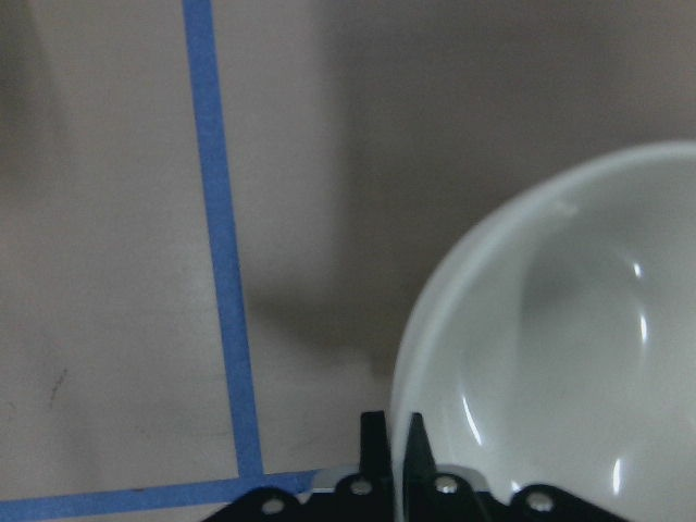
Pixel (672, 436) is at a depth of 18.9 cm.
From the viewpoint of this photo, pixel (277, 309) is 19.8 cm away.
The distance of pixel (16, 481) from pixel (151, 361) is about 7.4 cm.
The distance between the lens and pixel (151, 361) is 19.7 cm.
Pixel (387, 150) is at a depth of 19.2 cm.
